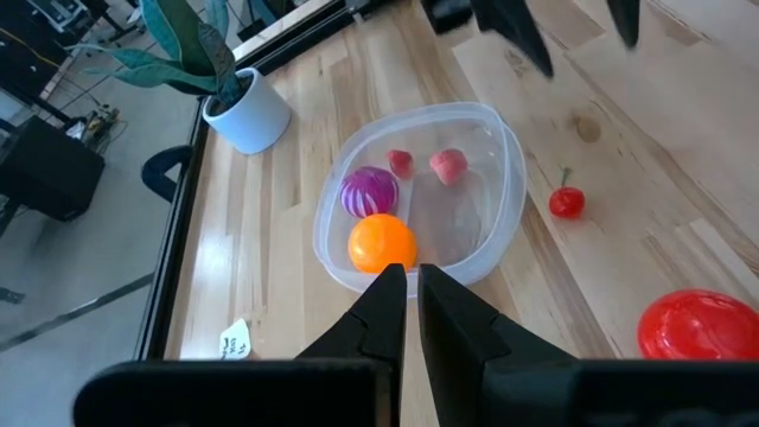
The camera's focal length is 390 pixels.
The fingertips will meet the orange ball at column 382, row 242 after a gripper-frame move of 0.01 m left, 0.06 m down and 0.17 m forward.
